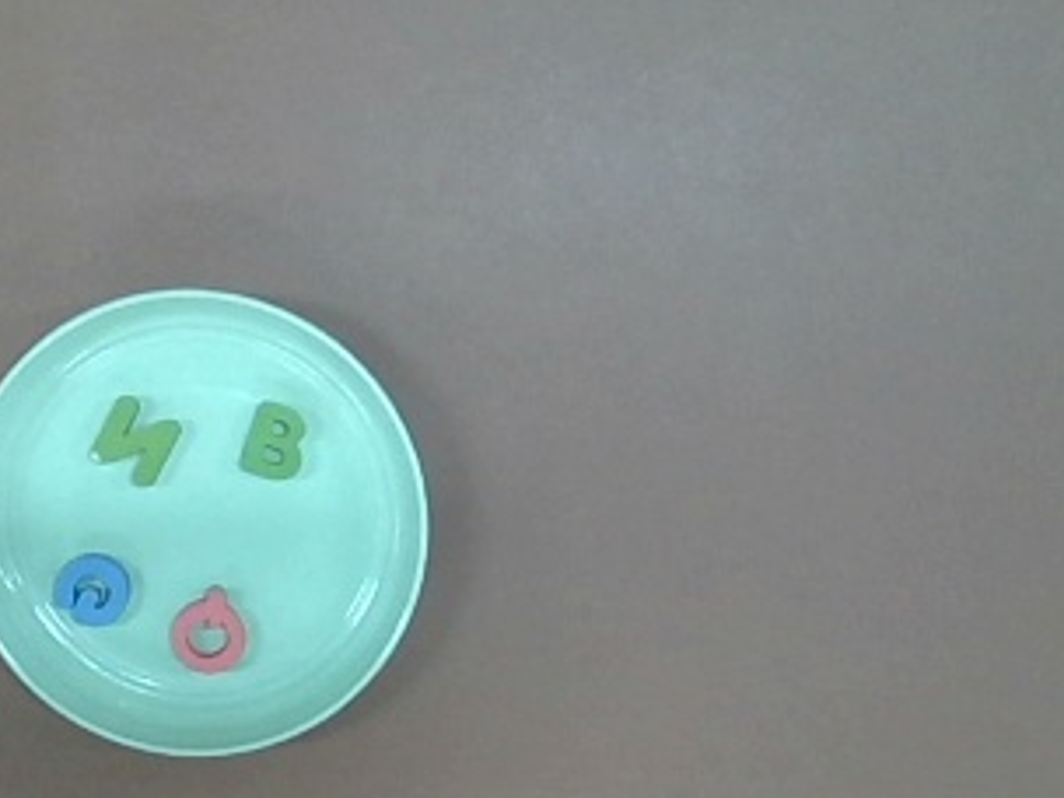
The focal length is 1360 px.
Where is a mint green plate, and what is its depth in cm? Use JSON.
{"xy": [187, 484], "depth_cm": 58.7}
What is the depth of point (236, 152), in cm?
56.4
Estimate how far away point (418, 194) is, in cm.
56.5
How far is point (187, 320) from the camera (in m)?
0.567
